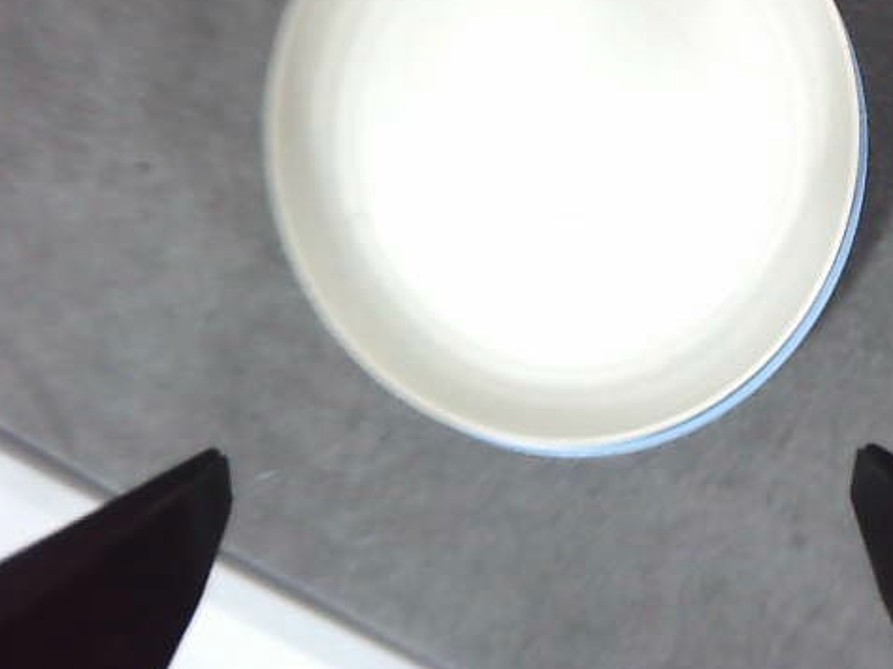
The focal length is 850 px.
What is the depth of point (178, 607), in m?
0.11
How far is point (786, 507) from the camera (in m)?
0.30
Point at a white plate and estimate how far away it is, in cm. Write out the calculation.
Pixel: (566, 117)
Opposite edges: (266, 137), (863, 137)
Span in pixels = 863 - 266 = 597 px
Physical span ≈ 22.1 cm
Distance from the camera = focal length * physical span / span in pixels = 850 * 22.1 / 597 = 31.5 cm
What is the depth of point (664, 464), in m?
0.31
